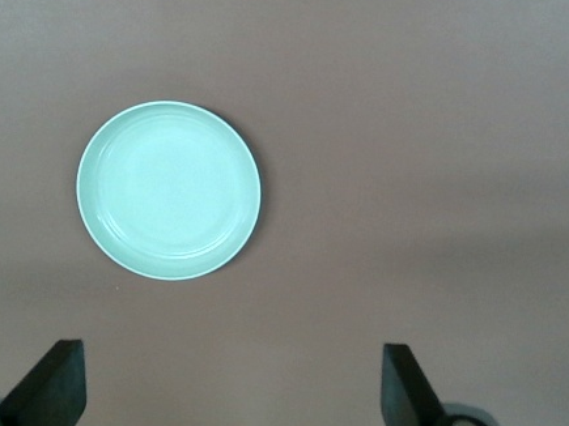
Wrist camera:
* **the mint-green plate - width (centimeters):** 19.7
